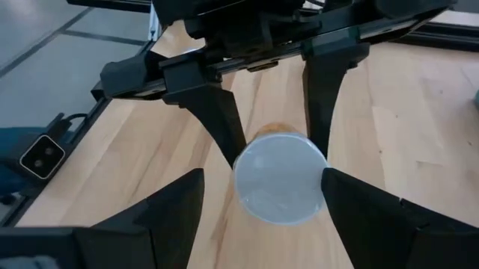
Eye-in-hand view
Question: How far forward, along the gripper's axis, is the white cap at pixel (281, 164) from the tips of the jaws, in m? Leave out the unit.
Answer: 0.005

